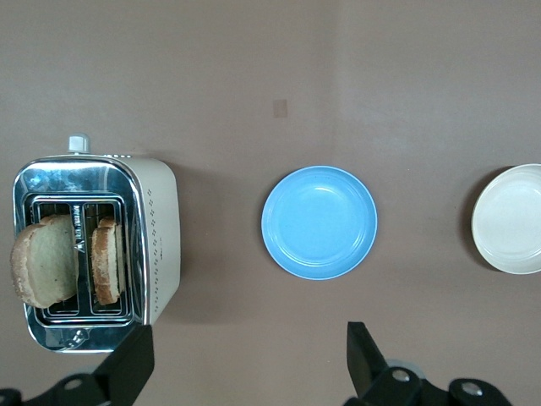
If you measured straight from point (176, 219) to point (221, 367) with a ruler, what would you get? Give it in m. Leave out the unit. 0.301
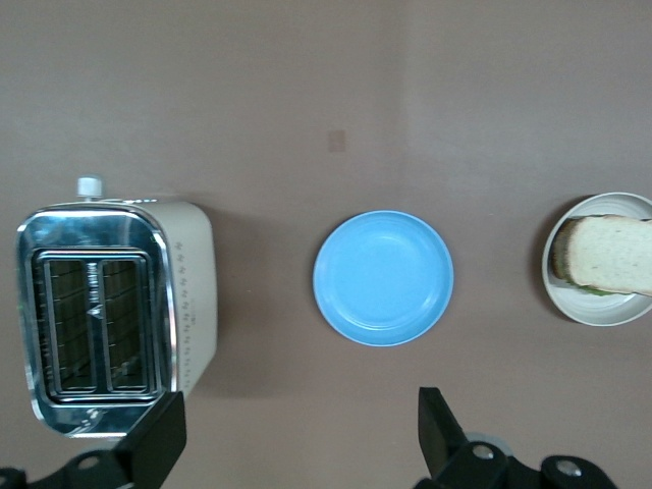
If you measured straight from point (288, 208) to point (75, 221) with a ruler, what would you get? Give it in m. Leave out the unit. 0.268
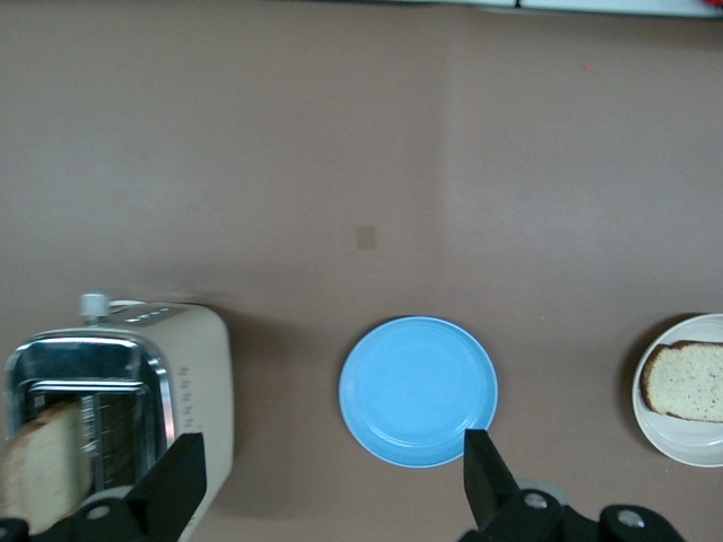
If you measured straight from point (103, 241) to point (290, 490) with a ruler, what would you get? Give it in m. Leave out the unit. 0.416
